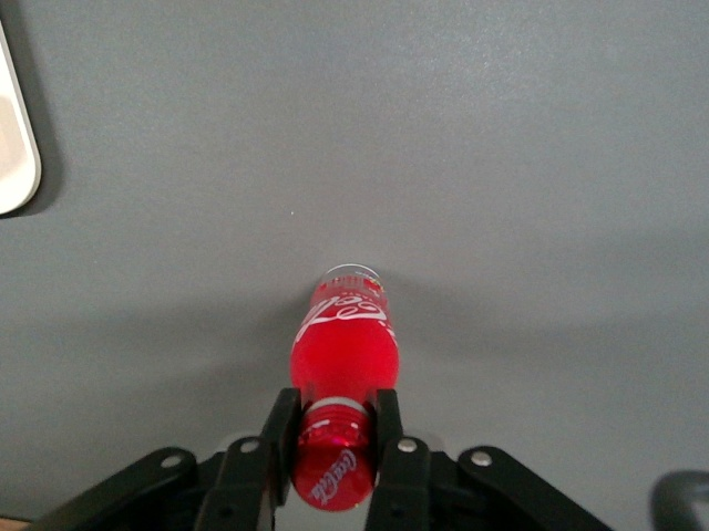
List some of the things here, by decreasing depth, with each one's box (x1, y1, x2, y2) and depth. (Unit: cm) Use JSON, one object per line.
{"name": "black plastic object", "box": [650, 470, 709, 531], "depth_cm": 35.0}
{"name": "white plastic tray", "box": [0, 23, 41, 215], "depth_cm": 26.9}

